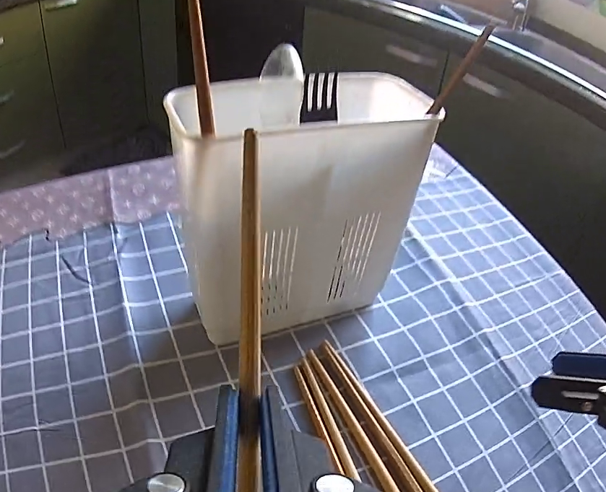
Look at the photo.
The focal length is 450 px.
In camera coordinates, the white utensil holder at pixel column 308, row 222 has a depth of 23.8 centimeters.
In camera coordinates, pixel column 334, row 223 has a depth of 24.7 centimeters.
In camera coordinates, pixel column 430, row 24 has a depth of 80.1 centimeters.
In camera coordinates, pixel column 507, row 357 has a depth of 30.5 centimeters.
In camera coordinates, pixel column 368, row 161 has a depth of 22.4 centimeters.
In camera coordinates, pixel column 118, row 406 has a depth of 24.3 centimeters.
